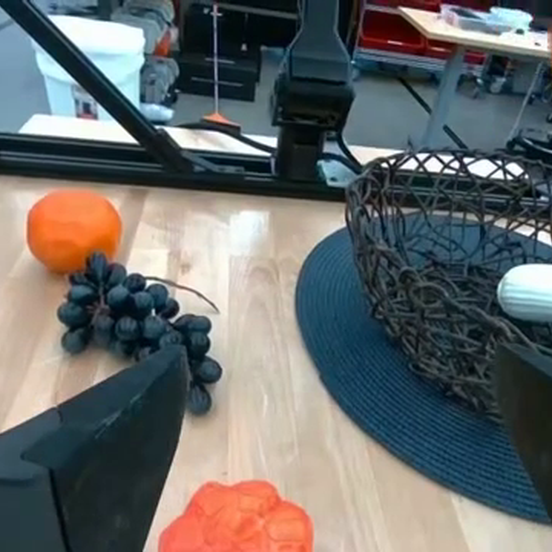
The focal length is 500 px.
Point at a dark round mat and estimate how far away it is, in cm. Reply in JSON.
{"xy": [367, 368], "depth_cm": 38.4}
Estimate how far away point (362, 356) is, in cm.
39.3
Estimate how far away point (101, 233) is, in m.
0.399
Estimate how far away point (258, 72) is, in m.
3.279
